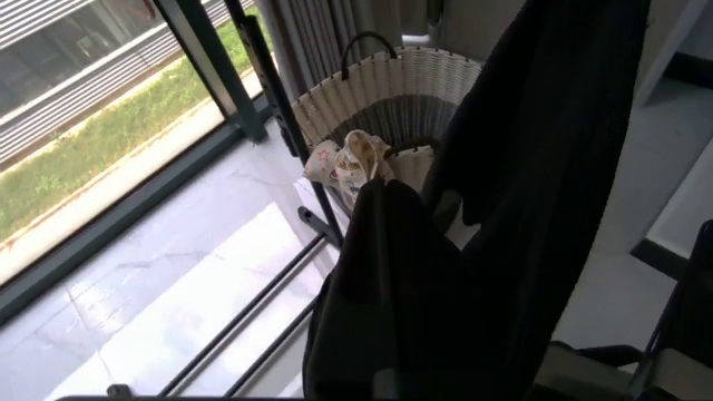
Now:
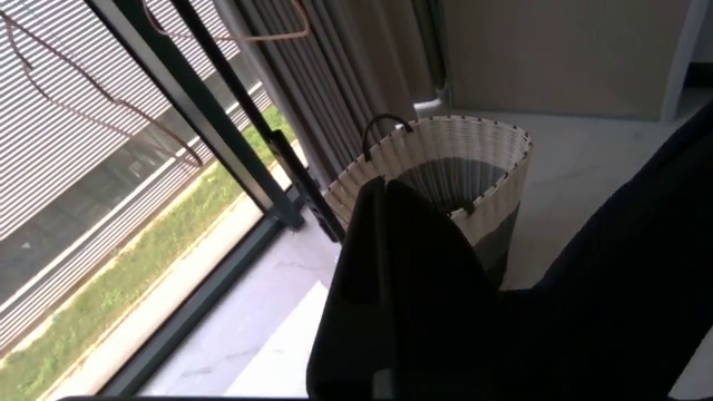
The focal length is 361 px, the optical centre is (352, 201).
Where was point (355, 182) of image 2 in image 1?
[327, 100]
